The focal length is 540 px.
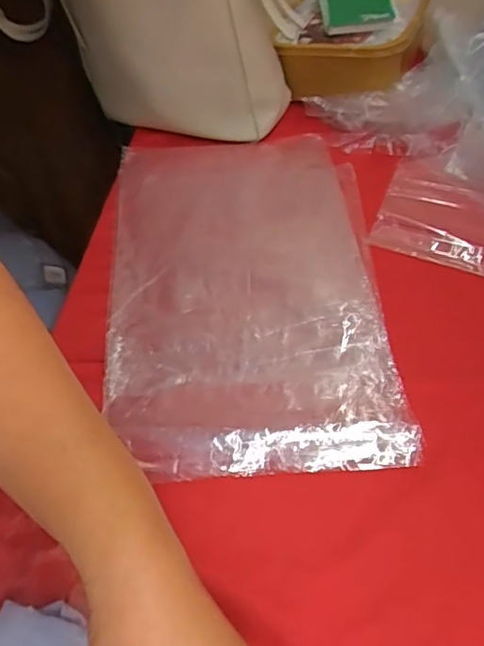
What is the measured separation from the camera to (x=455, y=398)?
1.371ft

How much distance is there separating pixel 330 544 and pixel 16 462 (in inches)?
8.29

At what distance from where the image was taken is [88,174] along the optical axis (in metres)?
0.96

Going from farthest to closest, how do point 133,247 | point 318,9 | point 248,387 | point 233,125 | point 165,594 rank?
point 318,9
point 233,125
point 133,247
point 248,387
point 165,594

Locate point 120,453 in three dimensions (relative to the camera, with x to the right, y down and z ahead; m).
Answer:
(-0.062, 0.066, 0.275)

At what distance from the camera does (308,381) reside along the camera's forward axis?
43.1cm

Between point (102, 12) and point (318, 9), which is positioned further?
point (318, 9)

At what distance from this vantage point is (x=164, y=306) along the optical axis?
1.582ft

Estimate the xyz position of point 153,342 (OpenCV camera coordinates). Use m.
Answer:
(-0.074, 0.016, 0.451)

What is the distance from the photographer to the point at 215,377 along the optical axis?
43.5 centimetres

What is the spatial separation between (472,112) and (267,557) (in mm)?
519

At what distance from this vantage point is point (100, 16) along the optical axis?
1.793ft

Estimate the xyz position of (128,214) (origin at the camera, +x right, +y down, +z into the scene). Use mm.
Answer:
(-118, -114, 565)

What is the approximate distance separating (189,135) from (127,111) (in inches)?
3.19

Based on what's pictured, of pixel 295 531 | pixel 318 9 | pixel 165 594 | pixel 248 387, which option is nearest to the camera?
pixel 165 594

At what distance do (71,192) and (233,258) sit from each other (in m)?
0.59

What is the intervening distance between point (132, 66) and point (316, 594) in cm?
53.7

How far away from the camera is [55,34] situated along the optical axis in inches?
26.66

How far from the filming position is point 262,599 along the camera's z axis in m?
0.35

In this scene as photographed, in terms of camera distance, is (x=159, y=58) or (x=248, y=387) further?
(x=159, y=58)

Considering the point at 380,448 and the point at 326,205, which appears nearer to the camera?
the point at 380,448

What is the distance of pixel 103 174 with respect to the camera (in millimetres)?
962

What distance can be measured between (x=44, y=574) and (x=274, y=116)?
51.4 centimetres
